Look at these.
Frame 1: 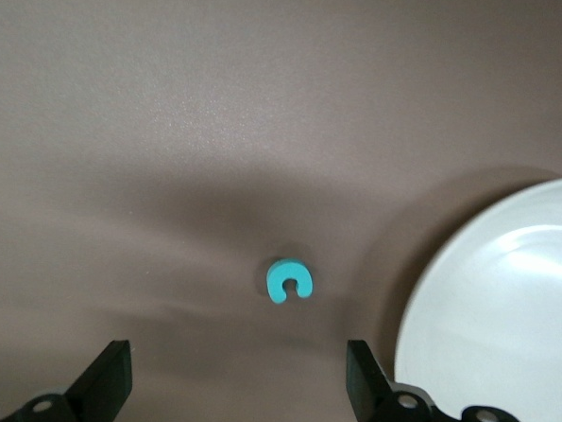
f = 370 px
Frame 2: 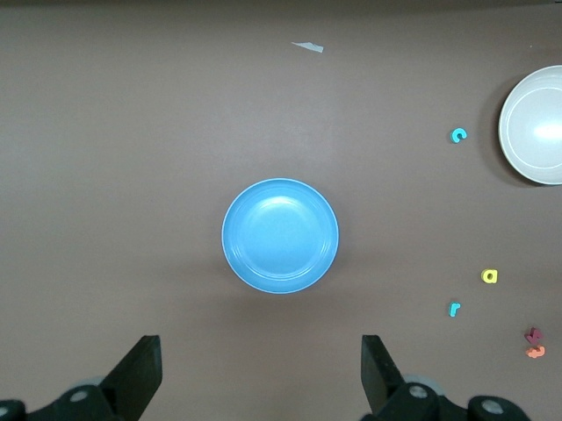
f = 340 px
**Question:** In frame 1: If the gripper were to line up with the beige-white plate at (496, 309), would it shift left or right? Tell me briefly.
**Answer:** Right, I think.

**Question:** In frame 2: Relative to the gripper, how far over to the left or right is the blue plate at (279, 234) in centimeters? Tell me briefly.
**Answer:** Something like 0.1 cm to the right.

